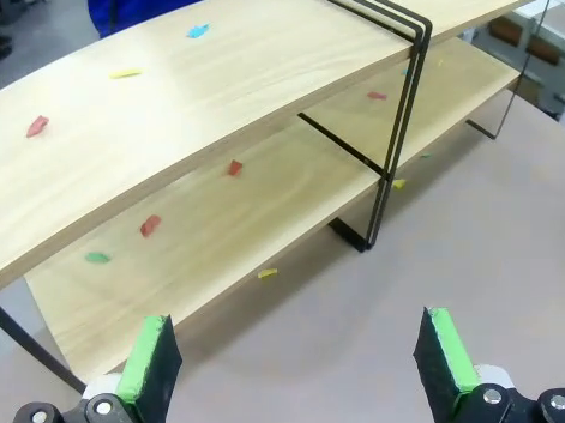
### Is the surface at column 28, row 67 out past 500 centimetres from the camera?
no

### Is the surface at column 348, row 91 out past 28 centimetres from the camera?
yes

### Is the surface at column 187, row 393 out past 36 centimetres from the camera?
yes

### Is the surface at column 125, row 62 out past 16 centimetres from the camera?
yes

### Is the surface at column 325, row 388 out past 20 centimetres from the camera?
yes

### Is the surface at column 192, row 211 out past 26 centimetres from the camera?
yes

